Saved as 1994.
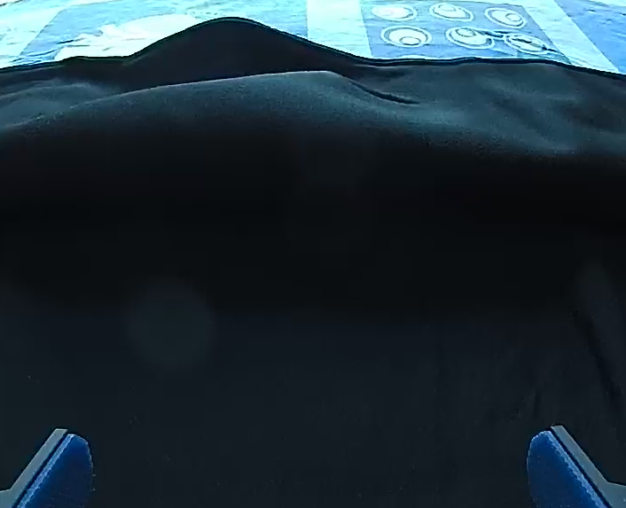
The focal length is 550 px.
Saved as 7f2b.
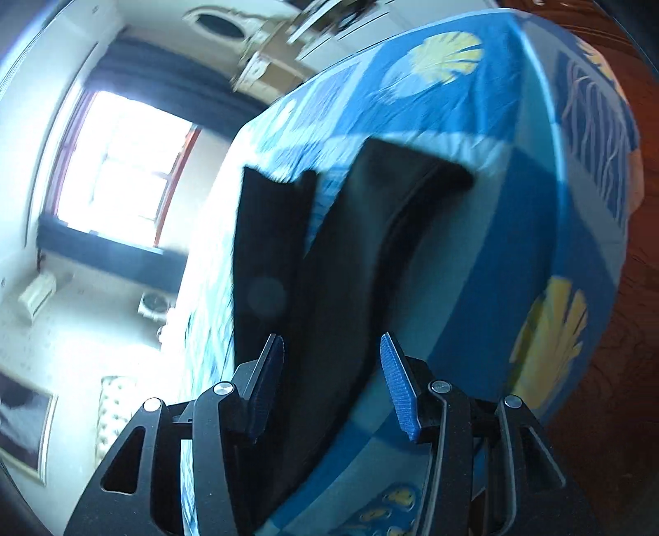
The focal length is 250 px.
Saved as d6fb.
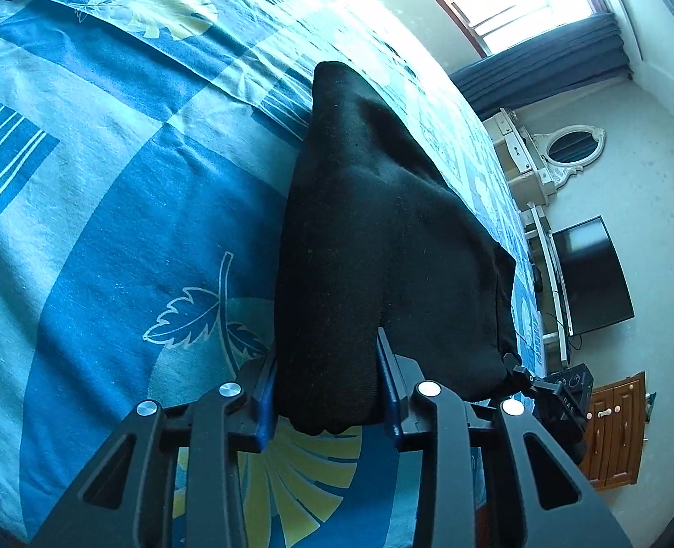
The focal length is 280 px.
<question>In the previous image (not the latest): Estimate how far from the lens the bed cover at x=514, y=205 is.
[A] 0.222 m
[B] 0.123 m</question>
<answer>B</answer>
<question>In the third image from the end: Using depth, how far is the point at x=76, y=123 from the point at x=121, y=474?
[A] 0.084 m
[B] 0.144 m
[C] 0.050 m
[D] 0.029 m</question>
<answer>B</answer>
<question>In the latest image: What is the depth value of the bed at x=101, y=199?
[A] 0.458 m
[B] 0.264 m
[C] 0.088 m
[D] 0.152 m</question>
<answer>C</answer>
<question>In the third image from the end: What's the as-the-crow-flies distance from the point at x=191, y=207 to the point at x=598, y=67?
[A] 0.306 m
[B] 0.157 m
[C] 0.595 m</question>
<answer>A</answer>
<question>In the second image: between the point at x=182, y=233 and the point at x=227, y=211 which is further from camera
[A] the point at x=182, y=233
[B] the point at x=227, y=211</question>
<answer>A</answer>
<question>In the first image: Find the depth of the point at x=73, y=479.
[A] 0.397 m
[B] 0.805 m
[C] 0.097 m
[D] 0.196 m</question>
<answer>C</answer>
